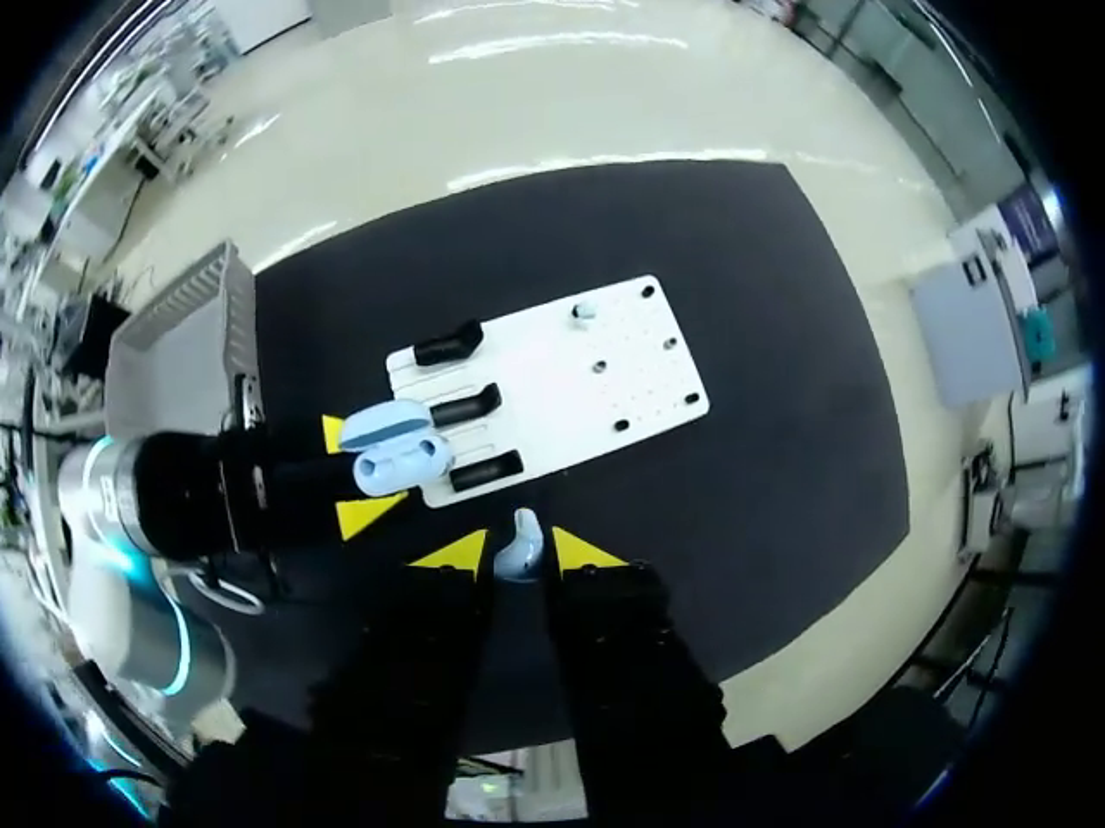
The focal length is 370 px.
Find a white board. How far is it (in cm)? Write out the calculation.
Location: (574, 378)
Edges: (521, 311), (571, 465)
Size in pixels = sqrt((571 - 521)**2 + (465 - 311)**2) = 162 px
Actual size ~ 15.8 cm
Distance = focal length * actual size / size in pixels = 370 * 15.8 / 162 = 36.1 cm
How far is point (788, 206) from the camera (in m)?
0.411
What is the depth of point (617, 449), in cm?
34.3
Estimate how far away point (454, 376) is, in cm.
34.6
